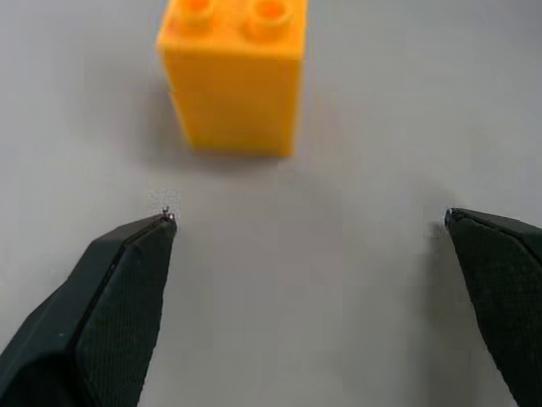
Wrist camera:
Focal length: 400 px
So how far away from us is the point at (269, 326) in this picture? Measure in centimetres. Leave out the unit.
9.1
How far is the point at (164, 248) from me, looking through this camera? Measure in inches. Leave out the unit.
3.5
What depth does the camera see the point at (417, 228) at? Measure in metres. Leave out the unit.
0.103
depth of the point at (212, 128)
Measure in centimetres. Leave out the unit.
10.3
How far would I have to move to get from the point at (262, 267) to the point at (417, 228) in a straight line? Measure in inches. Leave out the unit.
1.6
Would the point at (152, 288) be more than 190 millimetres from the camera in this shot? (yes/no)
no
